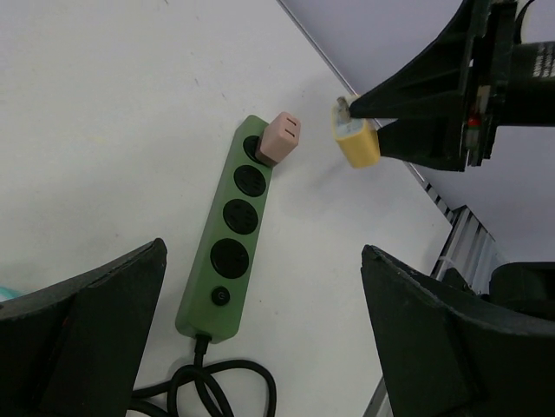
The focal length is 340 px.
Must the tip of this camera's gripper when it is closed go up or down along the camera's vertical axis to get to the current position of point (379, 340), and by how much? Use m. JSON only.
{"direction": "down", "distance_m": 0.029}

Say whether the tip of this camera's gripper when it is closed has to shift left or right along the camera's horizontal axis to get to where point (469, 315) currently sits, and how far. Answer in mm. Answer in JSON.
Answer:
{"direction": "right", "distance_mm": 48}

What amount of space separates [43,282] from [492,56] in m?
0.347

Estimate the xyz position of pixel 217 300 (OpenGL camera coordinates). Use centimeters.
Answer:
(-4.8, -7.2, -27.5)

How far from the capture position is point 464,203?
665 millimetres

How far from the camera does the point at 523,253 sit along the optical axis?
64.8 centimetres

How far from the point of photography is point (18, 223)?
24.8 cm

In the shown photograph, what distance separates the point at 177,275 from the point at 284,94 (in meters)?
0.319

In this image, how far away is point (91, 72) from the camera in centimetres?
33.5

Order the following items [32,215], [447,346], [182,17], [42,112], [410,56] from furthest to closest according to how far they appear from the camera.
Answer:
1. [410,56]
2. [182,17]
3. [42,112]
4. [32,215]
5. [447,346]

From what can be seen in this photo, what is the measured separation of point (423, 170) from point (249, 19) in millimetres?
424

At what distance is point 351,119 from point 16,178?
263 millimetres

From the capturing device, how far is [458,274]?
1.741 feet

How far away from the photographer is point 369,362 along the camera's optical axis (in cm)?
37.3

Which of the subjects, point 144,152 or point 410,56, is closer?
point 144,152

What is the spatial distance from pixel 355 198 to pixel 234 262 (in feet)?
0.814

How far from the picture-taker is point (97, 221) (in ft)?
0.918

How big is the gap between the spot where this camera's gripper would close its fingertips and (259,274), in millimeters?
200

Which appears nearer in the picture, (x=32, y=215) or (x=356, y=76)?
(x=32, y=215)

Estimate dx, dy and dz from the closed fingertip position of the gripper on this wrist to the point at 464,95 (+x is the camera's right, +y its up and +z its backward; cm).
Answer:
(12.5, 9.0, -6.4)

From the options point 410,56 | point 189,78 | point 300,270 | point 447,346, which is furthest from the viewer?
point 410,56

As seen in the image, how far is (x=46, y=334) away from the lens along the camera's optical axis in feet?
0.240

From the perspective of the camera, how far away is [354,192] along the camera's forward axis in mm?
489

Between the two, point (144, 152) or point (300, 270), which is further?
point (300, 270)

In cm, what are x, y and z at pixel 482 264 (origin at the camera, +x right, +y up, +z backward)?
(37.1, -9.6, -60.4)

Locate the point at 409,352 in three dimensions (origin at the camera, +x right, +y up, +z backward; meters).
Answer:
(0.038, -0.040, -0.095)

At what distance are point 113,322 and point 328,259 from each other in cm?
32.3
